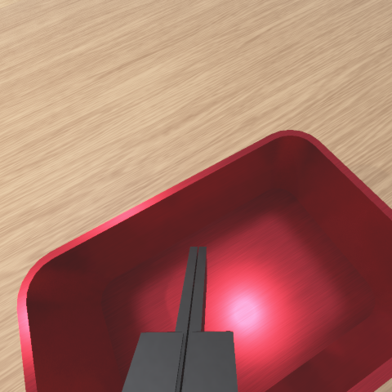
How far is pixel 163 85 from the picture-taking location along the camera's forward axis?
32.7cm

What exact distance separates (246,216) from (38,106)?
0.333 metres

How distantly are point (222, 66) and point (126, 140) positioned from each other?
16.8 centimetres

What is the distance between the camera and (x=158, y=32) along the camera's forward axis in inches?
15.38

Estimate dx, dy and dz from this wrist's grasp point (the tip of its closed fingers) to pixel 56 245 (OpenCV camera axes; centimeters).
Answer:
(-13.6, 1.1, 11.0)

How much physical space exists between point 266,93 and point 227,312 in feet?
0.818

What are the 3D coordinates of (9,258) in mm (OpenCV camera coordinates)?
(-178, 61, 246)

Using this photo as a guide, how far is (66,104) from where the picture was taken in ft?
1.132

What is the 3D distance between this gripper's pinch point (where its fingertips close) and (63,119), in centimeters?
29.8

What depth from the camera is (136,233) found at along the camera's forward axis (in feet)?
0.559

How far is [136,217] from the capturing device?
0.154 m

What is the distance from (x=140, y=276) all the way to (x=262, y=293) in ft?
0.342

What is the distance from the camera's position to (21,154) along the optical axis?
31.4cm

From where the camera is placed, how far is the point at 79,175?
0.279 m

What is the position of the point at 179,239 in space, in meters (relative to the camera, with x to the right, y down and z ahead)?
(-0.014, 0.039, 0.211)

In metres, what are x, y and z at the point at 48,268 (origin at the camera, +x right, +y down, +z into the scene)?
(-0.088, 0.044, 0.151)

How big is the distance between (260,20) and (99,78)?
262 mm

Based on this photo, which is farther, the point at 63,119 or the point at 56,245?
the point at 63,119

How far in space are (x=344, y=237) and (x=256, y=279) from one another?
0.246 feet

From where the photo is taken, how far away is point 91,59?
388mm

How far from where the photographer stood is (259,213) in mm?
211
